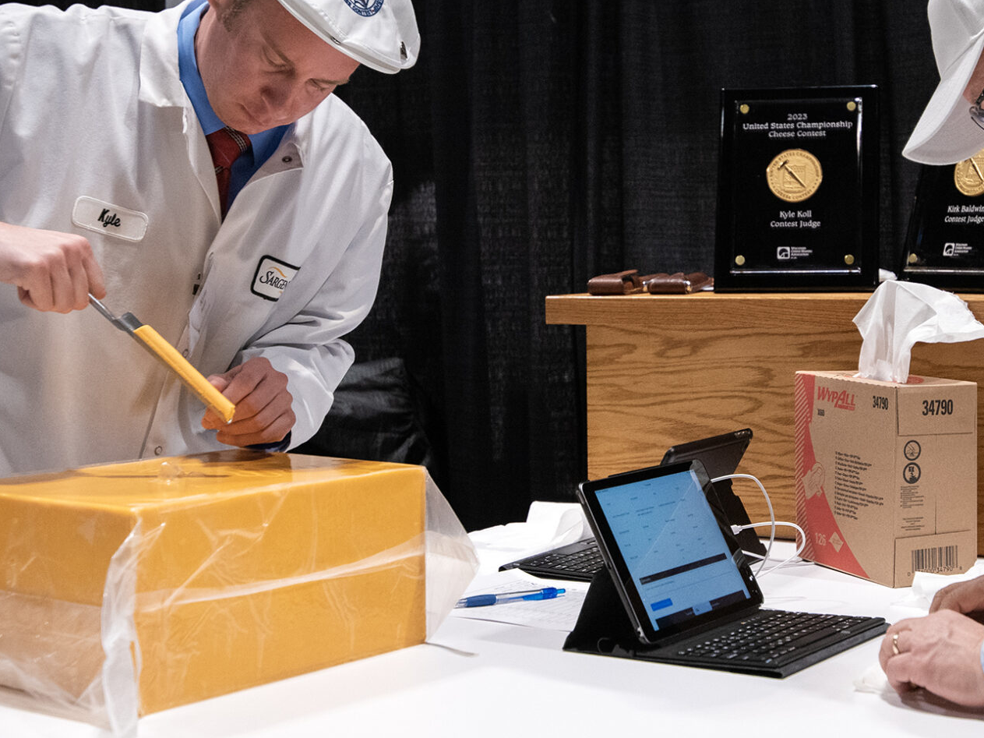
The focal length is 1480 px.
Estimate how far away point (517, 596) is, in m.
1.767
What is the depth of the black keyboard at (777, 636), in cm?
147.3
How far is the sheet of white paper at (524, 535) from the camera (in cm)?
222.3
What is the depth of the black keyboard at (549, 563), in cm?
193.0
